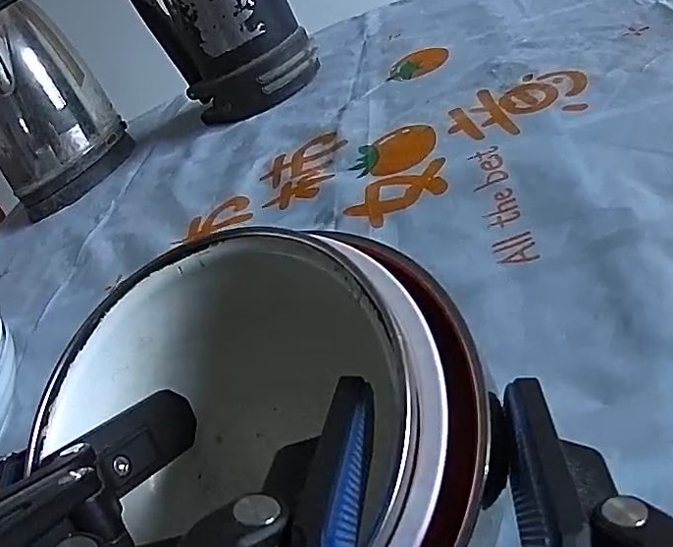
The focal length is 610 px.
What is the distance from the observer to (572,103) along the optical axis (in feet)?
1.051

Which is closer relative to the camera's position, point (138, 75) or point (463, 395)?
point (463, 395)

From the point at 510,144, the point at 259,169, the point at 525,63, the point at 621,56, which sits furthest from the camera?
the point at 259,169

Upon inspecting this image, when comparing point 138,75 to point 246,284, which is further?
point 138,75

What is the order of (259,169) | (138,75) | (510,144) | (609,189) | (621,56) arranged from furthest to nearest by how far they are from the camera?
1. (138,75)
2. (259,169)
3. (621,56)
4. (510,144)
5. (609,189)

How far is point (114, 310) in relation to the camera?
160 mm

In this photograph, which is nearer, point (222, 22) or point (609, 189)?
point (609, 189)

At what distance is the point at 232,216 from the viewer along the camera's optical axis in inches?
15.58

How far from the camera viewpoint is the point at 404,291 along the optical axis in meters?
0.126

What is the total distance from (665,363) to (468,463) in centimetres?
10.9

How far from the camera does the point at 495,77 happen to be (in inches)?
15.42

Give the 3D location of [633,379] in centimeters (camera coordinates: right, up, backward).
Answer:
(9.3, -3.5, -17.4)

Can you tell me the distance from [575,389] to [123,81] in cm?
208.1

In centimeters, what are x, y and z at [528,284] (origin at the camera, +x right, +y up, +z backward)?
(7.5, -0.5, -23.0)

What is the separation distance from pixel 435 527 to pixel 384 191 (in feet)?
0.836

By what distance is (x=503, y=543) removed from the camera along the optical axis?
154 mm

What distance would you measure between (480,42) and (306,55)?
0.175 m

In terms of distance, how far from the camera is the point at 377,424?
0.114 meters

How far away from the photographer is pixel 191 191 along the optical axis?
1.517 ft

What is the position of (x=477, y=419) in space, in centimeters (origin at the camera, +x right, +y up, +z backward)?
(2.5, -2.7, -10.5)

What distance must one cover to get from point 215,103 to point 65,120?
18.9cm

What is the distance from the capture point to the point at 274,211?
14.81 inches

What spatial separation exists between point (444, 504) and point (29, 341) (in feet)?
1.273
